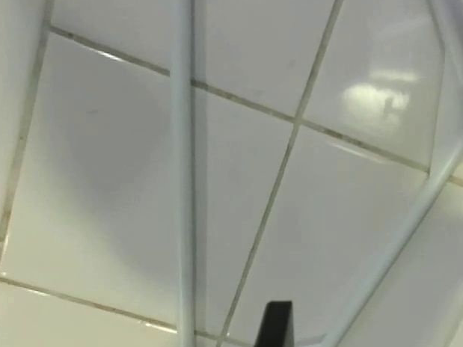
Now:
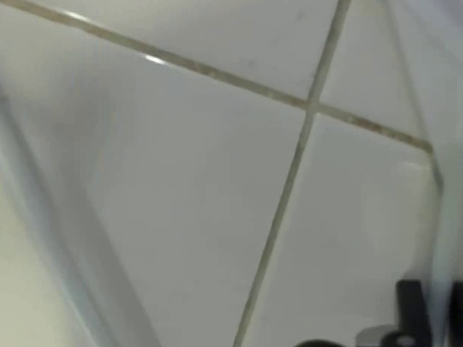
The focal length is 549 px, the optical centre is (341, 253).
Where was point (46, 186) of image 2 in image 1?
[121, 169]
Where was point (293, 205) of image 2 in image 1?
[284, 185]
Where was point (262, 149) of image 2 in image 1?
[264, 149]
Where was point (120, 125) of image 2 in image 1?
[171, 131]
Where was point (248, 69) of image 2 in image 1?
[257, 97]
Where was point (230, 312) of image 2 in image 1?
[240, 254]
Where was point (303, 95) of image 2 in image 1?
[292, 114]
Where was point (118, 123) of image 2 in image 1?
[170, 129]
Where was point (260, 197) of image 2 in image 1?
[262, 179]
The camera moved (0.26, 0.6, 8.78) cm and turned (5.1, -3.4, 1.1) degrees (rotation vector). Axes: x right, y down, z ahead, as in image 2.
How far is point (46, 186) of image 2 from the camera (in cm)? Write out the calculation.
In image 1: (121, 169)
Lens distortion: small
Without the rotation = (121, 169) rotated by (-5.1, 3.4, -1.1) degrees = (159, 224)
Disparity in x = 159 − 46 = 113 px
Pixels from centre = 159 − 341 = -182 px
Depth = (focal length × move right − pixels from centre × move ahead) ÷ disparity = (549 × 0.26 − (-182) × 8.78) ÷ 113 = (142.74 − (-1597.96)) ÷ 113 = 1740.7 ÷ 113 = 15.4 cm
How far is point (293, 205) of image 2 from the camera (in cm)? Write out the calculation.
In image 1: (284, 185)
Lens distortion: small
Without the rotation = (284, 185) rotated by (-5.1, 3.4, -1.1) degrees = (316, 235)
Disparity in y = 235 − 205 = 30 px
Pixels from centre = 235 − 253 = -18 px
Depth = (focal length × move down − pixels from centre × move ahead) ÷ disparity = (549 × 0.6 − (-18) × 8.78) ÷ 30 = (329.4 − (-158.04)) ÷ 30 = 487.44 ÷ 30 = 16.2 cm
